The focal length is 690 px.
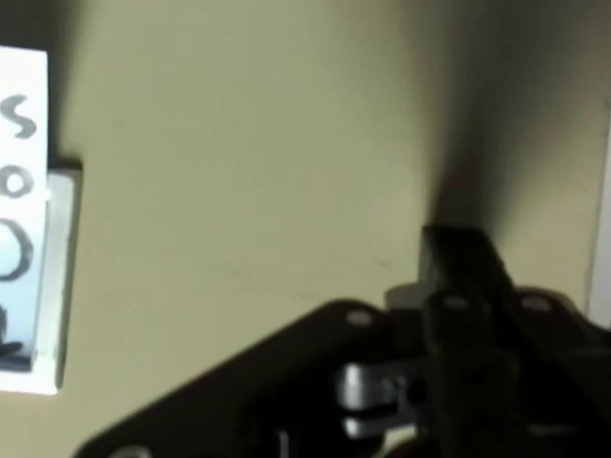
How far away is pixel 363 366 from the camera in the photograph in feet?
0.380

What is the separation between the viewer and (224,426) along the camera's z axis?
0.305 feet

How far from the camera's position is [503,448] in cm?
8.2

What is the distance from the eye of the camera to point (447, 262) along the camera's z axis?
146mm

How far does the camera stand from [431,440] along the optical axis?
90mm

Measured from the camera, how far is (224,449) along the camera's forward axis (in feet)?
0.294

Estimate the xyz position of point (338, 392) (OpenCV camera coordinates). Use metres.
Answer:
(0.006, 0.027, 0.116)

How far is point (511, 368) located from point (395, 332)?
27mm

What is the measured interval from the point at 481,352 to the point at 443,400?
14 mm

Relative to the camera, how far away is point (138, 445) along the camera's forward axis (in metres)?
0.089

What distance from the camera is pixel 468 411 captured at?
0.294 ft

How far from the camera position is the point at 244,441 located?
9.3 centimetres

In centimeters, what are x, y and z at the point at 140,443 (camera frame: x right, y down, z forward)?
(-2.1, 2.7, 9.0)

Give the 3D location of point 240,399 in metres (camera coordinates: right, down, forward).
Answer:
(-0.009, 0.024, 0.098)
